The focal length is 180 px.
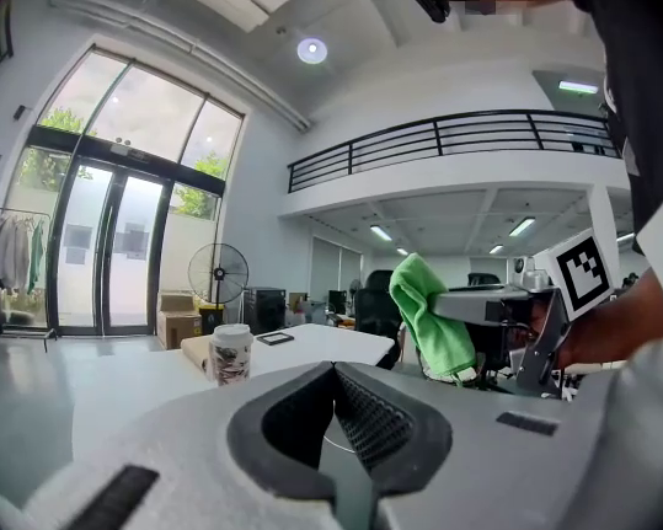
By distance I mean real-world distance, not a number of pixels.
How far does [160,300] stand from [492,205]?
18.356 ft

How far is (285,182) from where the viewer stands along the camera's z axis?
13.256 ft

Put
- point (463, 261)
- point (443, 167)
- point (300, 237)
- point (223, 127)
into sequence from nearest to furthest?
point (443, 167) → point (223, 127) → point (300, 237) → point (463, 261)

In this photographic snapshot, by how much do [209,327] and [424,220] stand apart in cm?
467.5

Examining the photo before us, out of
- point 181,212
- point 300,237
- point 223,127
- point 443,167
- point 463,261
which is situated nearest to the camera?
point 443,167

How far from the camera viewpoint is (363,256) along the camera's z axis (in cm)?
699.7

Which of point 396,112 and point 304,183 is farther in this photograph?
point 304,183

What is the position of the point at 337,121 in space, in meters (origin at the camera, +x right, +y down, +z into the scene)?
(0.135, -3.194, 3.535)

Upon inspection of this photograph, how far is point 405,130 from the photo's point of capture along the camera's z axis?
2.670 metres

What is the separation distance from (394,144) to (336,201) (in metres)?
1.414

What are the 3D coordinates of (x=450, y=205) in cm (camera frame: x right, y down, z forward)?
(224.3, -113.0, 307.5)

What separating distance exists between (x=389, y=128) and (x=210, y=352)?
3.799 m

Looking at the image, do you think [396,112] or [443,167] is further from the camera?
[396,112]

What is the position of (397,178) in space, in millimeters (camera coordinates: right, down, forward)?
(977, -1280, 2527)

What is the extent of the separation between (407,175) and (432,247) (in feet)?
13.564

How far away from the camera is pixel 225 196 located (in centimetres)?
297.2

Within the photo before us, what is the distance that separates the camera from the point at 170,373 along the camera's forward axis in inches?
15.23

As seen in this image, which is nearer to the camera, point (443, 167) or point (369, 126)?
point (443, 167)

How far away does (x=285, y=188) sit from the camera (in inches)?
159.05

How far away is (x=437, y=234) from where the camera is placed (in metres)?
4.673

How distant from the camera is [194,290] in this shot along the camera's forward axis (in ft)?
8.318

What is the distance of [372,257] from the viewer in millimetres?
7139

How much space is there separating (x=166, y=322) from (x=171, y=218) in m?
1.687
